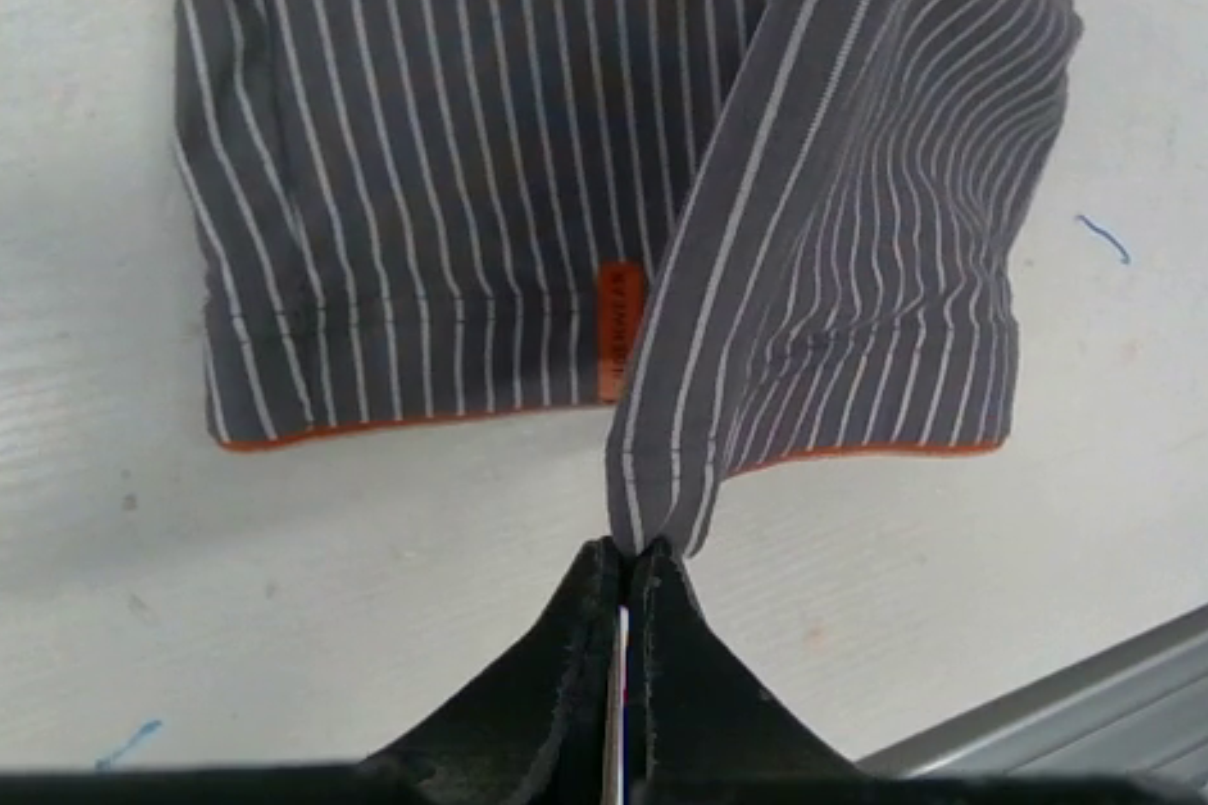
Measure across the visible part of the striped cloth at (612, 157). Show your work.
Real size ≈ 19.1 cm
Edges: (180, 157), (1045, 157)
Size in pixels = 1045 − 180 = 865 px
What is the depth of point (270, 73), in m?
0.174
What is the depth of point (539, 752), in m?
0.075
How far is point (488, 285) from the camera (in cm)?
19.7
